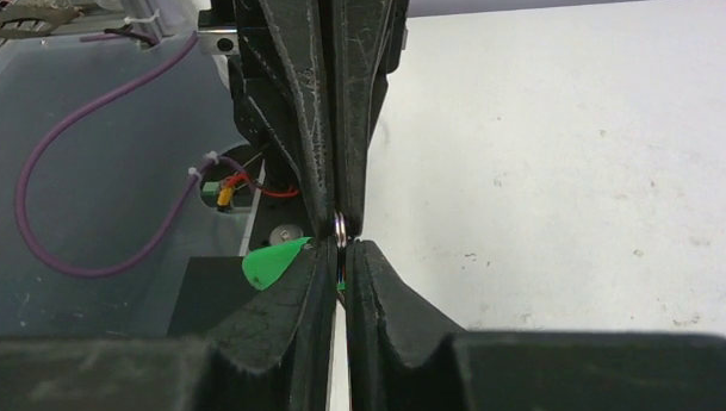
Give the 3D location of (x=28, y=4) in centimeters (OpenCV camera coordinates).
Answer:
(-55.2, -33.2, 81.9)

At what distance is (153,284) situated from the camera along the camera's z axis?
44.7 centimetres

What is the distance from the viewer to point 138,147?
1.848ft

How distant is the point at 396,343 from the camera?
7.4cm

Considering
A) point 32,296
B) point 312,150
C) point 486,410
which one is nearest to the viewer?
point 486,410

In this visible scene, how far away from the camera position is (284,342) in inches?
3.00

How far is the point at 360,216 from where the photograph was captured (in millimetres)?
146

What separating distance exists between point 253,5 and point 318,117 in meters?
0.054

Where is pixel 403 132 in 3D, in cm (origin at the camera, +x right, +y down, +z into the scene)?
(4.2, -7.5, 53.2)

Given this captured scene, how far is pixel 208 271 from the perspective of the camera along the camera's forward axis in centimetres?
44.6

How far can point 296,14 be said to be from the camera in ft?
0.453

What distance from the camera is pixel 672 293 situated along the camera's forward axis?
0.390 metres

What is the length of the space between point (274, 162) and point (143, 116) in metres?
0.220

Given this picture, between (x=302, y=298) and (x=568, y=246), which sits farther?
(x=568, y=246)

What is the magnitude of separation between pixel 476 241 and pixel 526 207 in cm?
5.7

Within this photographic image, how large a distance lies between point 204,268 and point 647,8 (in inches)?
23.10

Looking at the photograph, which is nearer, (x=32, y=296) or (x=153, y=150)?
(x=32, y=296)
